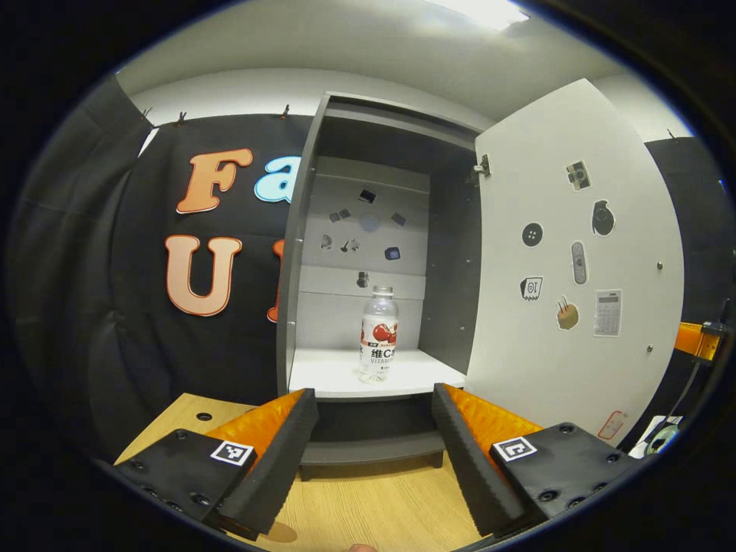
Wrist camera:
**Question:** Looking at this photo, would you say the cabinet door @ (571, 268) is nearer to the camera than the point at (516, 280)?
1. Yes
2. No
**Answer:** 1

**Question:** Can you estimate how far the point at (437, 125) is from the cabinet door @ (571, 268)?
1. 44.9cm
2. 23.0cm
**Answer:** 1

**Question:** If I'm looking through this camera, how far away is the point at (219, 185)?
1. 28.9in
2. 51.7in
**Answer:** 1

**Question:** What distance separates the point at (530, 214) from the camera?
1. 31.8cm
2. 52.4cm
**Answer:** 1

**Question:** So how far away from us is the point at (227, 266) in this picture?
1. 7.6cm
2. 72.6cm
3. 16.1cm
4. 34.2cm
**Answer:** 2

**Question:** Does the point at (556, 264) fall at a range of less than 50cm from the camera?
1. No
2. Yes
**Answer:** 2

